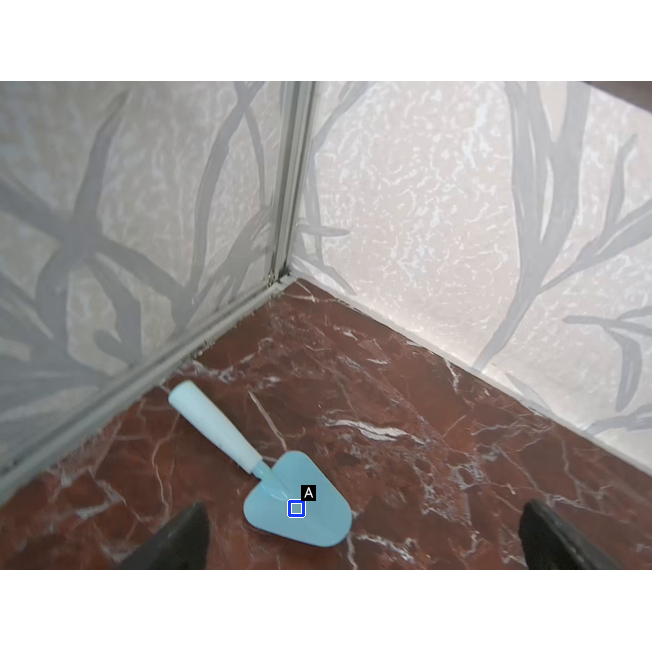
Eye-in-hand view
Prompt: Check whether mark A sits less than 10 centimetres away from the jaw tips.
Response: nope

